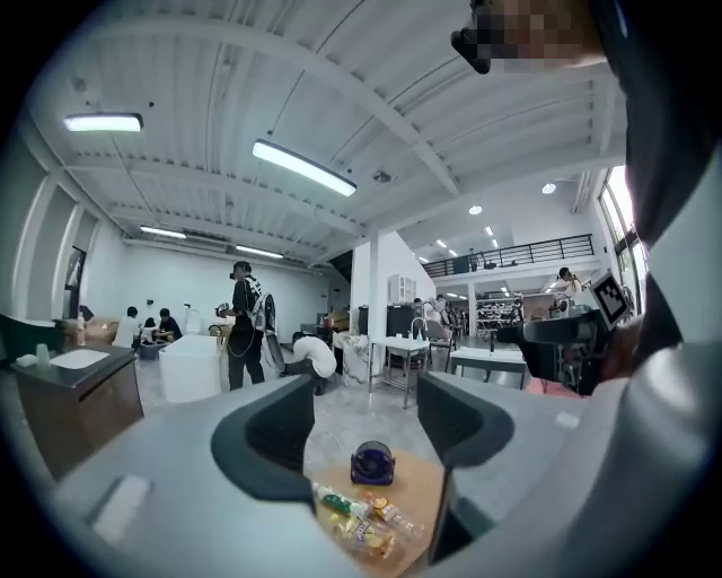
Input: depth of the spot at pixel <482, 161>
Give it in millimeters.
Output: 1504 mm
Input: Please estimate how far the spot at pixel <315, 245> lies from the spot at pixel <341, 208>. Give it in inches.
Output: 76.1 in
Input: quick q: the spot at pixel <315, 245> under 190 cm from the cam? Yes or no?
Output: no
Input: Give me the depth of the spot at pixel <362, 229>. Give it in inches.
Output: 131.3 in
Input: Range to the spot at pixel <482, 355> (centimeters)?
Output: 138.6 cm
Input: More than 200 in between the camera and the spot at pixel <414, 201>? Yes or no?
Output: no
